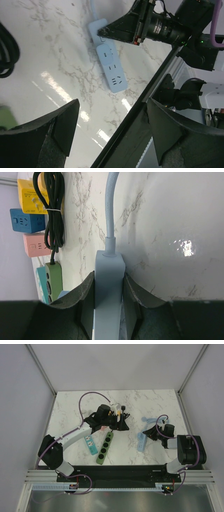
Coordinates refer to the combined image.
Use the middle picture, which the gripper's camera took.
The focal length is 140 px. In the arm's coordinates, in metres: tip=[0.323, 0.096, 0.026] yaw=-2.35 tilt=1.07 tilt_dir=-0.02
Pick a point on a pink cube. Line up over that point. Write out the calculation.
Pink cube: pixel (35, 245)
Going straight down, the gripper lands at: (122, 272)
Offset right in the picture ≈ -0.308 m
Offset up in the picture ≈ 0.011 m
Picture right, in the arm's axes = (cos(yaw), sin(yaw)) = (cos(-2.35), sin(-2.35)) = (-0.703, -0.711)
Picture up, in the arm's axes = (-sin(yaw), cos(yaw)) = (0.711, -0.703)
Move = offset right × picture right + offset up × picture up = -0.308 × (-0.703, -0.711) + 0.011 × (0.711, -0.703) = (0.224, 0.211) m
Target = tip + move = (0.323, 0.096) + (0.224, 0.211) = (0.547, 0.307) m
Length of the move = √(0.224² + 0.211²) = 0.308 m
Lined up to begin with (within 0.02 m)? 0.308 ≥ 0.02, so no
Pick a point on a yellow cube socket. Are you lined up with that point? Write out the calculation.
Yellow cube socket: pixel (29, 195)
Going straight down, the gripper lands at: (122, 272)
Offset right in the picture ≈ -0.261 m
Offset up in the picture ≈ 0.132 m
Picture right, in the arm's axes = (cos(yaw), sin(yaw)) = (cos(-2.35), sin(-2.35)) = (-0.703, -0.711)
Picture up, in the arm's axes = (-sin(yaw), cos(yaw)) = (0.711, -0.703)
Move = offset right × picture right + offset up × picture up = -0.261 × (-0.703, -0.711) + 0.132 × (0.711, -0.703) = (0.277, 0.093) m
Target = tip + move = (0.323, 0.096) + (0.277, 0.093) = (0.600, 0.189) m
Length of the move = √(0.277² + 0.093²) = 0.292 m
Lined up (within 0.02 m)? 0.292 ≥ 0.02, so no
